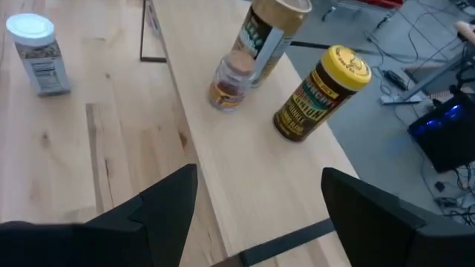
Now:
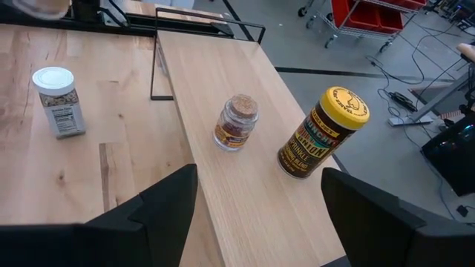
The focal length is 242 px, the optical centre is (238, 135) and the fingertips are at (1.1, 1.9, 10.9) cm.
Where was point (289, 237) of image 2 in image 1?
[281, 199]
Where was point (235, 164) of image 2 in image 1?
[230, 125]
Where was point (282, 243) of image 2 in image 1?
[275, 205]
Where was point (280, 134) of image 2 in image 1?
[276, 98]
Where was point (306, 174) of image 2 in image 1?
[302, 138]
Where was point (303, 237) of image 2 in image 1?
[296, 199]
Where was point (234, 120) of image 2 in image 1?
[230, 77]
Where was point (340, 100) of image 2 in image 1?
[342, 58]
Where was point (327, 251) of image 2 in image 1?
[317, 212]
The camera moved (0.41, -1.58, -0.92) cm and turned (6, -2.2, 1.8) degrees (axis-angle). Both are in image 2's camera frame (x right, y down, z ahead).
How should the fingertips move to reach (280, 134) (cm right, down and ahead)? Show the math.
Same point in image 1: (276, 98)
Lens distortion: small
Without the rotation = (276, 98) rotated by (-6, 2.2, -1.8) degrees = (284, 122)
Disparity in y = 122 - 134 = -12 px
Pixels from centre = 122 - 135 = -13 px
Depth = (focal length × move down - pixels from centre × move ahead) / disparity = (242 × (-1.58) - (-13) × (-0.92)) / (-12) = (-382.36 - 11.96) / (-12) = -394.32 / (-12) = 32.9 cm
Right of the camera = (x - centre x) × depth / focal length = (280 - 238) × 32.9 / 242 = 5.7 cm
Down from the camera = (y - centre y) × depth / focal length = (134 - 135) × 32.9 / 242 = -0.1 cm
From the fingertips = (right, down, depth) - fingertips = (5.7, -0.1, 32.9) - (1.1, 1.9, 10.9) = (4.6, -2.0, 22.0) cm
Would closing now pinch that exact spot? no
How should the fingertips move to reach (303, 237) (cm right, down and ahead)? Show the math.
Same point in image 1: (296, 199)
Lens distortion: small, but the point shifts too little to triangulate reliably
Estimated depth ≈ 24.6 cm
Right of the camera ≈ 6.7 cm
Down from the camera ≈ 10.5 cm
From the fingertips = (right, down, depth) - fingertips = (6.7, 10.5, 24.6) - (1.1, 1.9, 10.9) = (5.6, 8.6, 13.7) cm
Would closing now pinch that exact spot? no
